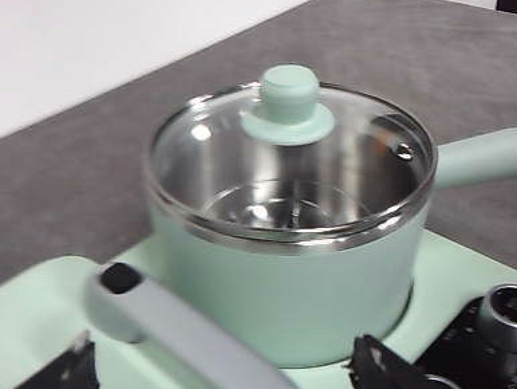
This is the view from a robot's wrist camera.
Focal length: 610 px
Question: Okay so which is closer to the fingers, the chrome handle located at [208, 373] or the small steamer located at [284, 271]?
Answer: chrome handle

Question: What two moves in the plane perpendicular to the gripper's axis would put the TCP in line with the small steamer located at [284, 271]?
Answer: 2.7 cm to the right, 5.4 cm down

